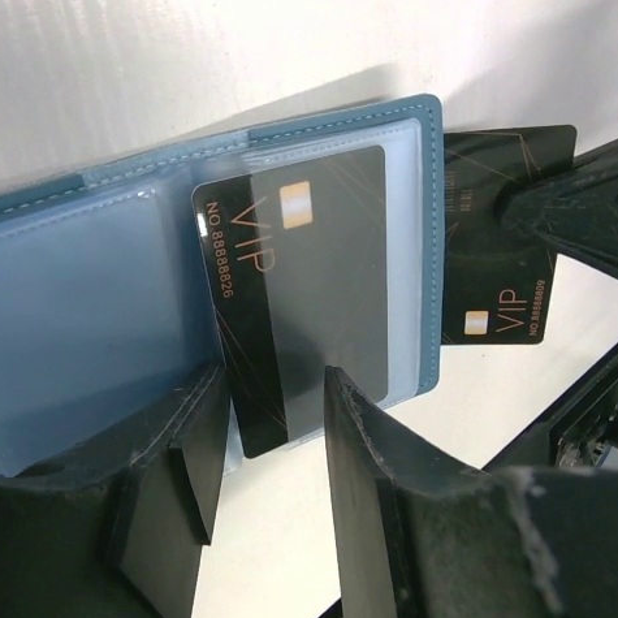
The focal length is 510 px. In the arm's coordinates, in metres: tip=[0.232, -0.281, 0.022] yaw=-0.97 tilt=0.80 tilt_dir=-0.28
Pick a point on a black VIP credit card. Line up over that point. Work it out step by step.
Black VIP credit card: at (498, 271)
Going straight down, the gripper lands at: (273, 371)
Offset right in the image ≈ 0.094 m
Offset up in the image ≈ 0.015 m
Image right, in the arm's axes = (cos(yaw), sin(yaw)) = (cos(-0.97), sin(-0.97)) = (0.565, -0.825)
Image up, in the arm's axes = (-sin(yaw), cos(yaw)) = (0.825, 0.565)
Move = offset right × image right + offset up × image up = 0.094 × (0.565, -0.825) + 0.015 × (0.825, 0.565) = (0.065, -0.069) m
Target = tip + move = (0.232, -0.281) + (0.065, -0.069) = (0.297, -0.350) m
Length of the move = √(0.065² + (-0.069)²) = 0.095 m
Lined up before moving (within 0.02 m)? 0.095 ≥ 0.02, so no
